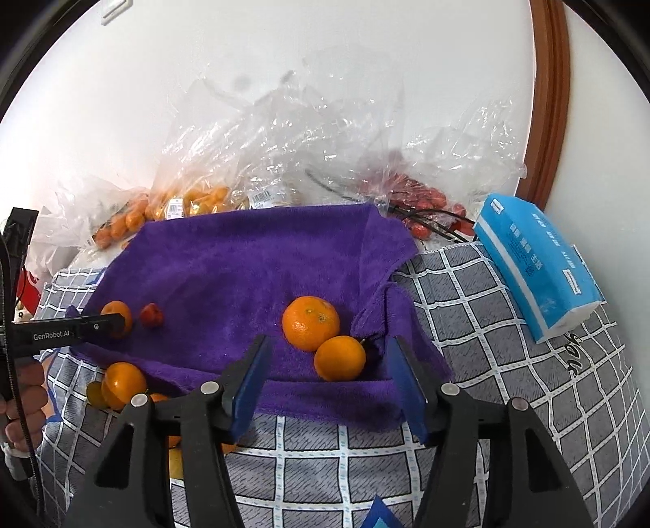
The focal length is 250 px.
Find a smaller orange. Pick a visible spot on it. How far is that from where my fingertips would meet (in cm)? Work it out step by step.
Where the fingertips would meet: pixel (332, 345), depth ≈ 12.9 cm
Smaller orange: pixel (339, 360), depth ≈ 15.1 cm
Forward = object depth - fingertip depth = 15.1 - 12.9 = 2.2 cm
Right of the fingertips ≈ 0.5 cm
Down from the fingertips ≈ 1.6 cm
Total distance = √(forward² + right² + down²) = √(2.2² + 0.5² + 1.6²) = 2.8 cm
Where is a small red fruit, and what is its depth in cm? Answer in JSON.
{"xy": [152, 318], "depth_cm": 19.4}
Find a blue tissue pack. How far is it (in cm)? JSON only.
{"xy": [508, 226], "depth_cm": 19.9}
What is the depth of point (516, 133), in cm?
31.9
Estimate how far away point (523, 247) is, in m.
0.181
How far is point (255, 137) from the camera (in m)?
0.291
